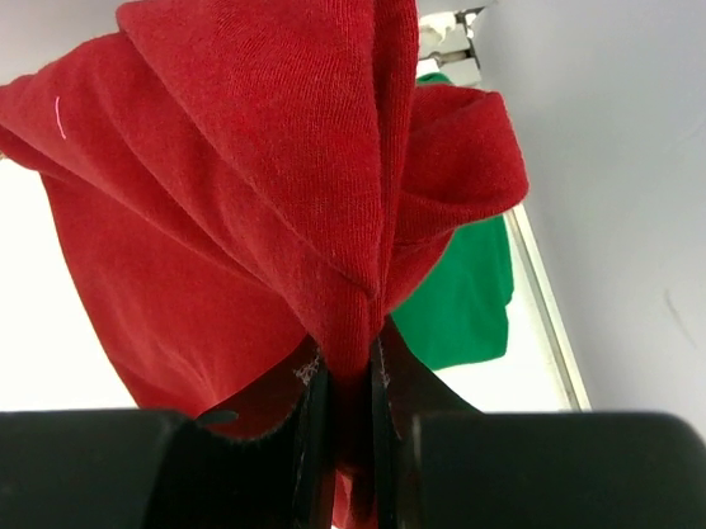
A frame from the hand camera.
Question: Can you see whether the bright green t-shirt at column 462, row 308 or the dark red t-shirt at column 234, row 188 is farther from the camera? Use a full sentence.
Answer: Looking at the bright green t-shirt at column 462, row 308 and the dark red t-shirt at column 234, row 188, the one further back is the bright green t-shirt.

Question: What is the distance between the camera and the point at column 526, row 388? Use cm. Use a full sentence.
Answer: In this image, the depth of the point at column 526, row 388 is roughly 38.8 cm.

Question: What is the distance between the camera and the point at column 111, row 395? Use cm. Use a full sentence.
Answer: The z-distance from the camera to the point at column 111, row 395 is 29.1 cm.

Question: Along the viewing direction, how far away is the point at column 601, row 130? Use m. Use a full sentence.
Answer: The distance from the camera to the point at column 601, row 130 is 0.336 m.

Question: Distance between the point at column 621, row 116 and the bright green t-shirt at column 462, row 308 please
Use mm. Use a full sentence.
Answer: From the point at column 621, row 116 to the bright green t-shirt at column 462, row 308 it is 165 mm.

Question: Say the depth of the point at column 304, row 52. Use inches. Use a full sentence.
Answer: The camera is separated from the point at column 304, row 52 by 4.1 in.

